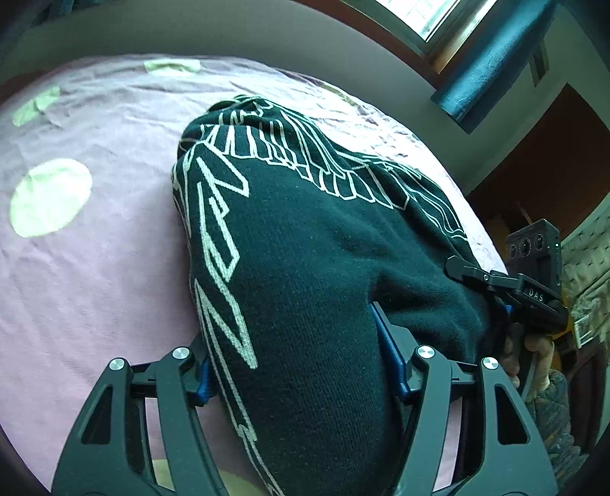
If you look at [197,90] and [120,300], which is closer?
[120,300]

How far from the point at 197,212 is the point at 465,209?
664mm

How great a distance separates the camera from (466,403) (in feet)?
0.188

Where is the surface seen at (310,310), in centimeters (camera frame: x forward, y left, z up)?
(7.8, -0.2, -2.1)

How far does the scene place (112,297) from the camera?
4.42 inches

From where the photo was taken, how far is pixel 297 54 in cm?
49.6

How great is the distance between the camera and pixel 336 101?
453 mm

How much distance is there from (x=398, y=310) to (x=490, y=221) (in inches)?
78.15

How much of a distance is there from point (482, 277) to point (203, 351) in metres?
0.188

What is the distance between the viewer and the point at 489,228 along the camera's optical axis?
1.450 metres

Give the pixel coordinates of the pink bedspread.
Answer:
[95,267]

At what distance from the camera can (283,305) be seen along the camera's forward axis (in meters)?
0.076

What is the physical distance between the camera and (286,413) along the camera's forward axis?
0.198 feet

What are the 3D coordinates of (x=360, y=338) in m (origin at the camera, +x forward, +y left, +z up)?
(0.081, -0.020, -0.033)

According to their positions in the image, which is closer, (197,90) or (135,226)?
(135,226)

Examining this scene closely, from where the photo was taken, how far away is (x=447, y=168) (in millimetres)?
1279

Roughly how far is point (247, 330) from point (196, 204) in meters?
0.058

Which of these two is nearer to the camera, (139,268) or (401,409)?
(401,409)
